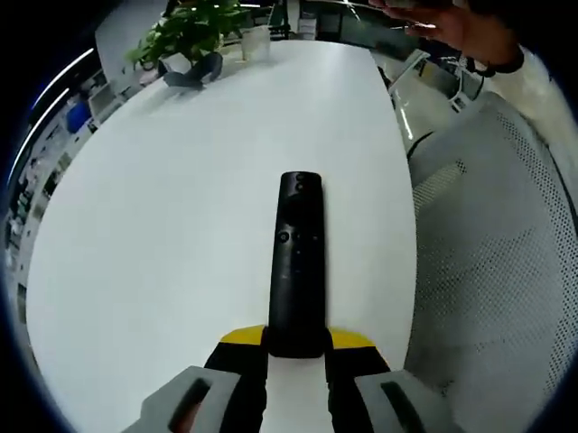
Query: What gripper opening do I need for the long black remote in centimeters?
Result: 3.4 centimetres
